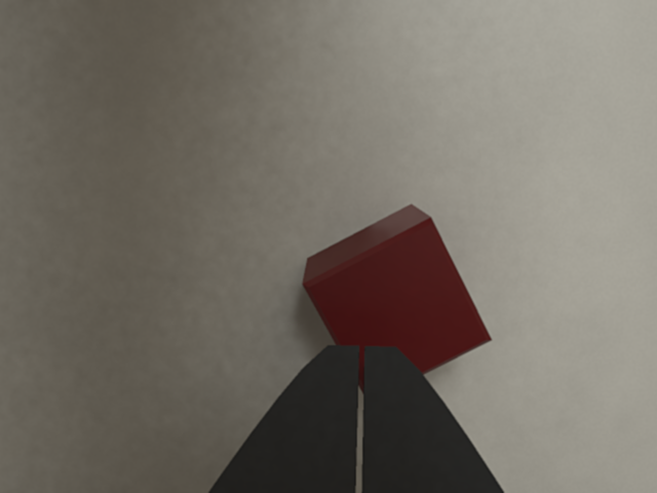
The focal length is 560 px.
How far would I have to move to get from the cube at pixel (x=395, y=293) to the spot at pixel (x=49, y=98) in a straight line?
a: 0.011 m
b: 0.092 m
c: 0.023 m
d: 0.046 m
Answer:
b
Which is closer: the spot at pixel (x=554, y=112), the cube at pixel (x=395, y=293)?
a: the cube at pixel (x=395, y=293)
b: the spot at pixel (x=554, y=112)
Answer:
a
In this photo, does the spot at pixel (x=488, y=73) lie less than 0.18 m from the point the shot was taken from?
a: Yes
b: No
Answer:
a
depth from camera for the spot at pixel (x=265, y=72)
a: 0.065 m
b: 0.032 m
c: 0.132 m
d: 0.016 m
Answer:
c
